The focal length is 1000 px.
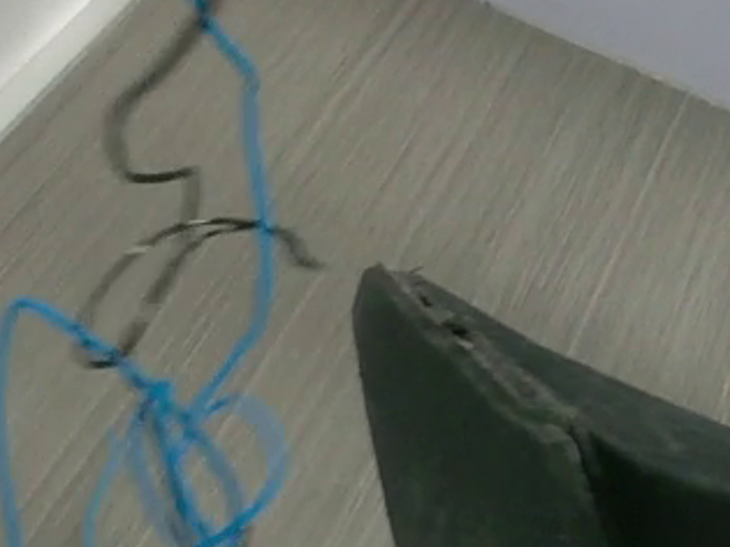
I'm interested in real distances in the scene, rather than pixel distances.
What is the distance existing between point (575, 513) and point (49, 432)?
0.42 metres

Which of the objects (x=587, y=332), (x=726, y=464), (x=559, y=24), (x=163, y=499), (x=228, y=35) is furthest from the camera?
(x=559, y=24)

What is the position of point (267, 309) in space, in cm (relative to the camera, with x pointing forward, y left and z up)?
(52.9, 5.2, -1.9)

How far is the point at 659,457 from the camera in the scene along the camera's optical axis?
86 mm

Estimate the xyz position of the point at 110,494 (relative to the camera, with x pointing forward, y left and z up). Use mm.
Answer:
(465, 119, -104)

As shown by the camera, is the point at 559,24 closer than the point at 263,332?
No

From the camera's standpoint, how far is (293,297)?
53.7 cm

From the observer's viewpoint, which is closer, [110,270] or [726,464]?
[726,464]

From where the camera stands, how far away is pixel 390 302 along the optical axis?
140 millimetres

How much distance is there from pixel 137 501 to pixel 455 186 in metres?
0.25

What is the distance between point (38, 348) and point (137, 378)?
53 mm

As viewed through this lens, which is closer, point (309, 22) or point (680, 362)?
point (680, 362)

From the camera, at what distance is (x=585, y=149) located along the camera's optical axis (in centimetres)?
62.2

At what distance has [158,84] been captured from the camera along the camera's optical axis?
59.4cm

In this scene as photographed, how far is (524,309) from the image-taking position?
1.828ft

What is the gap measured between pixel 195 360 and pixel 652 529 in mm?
442

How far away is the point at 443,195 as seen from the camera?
0.59 metres

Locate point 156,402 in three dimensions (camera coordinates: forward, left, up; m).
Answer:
(0.492, 0.103, -0.064)

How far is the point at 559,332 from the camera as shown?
1.819 feet

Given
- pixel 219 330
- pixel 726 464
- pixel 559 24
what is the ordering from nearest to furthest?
pixel 726 464 < pixel 219 330 < pixel 559 24

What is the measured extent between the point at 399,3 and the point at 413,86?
0.07m

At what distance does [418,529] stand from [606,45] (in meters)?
0.60

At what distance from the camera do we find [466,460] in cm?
11.4
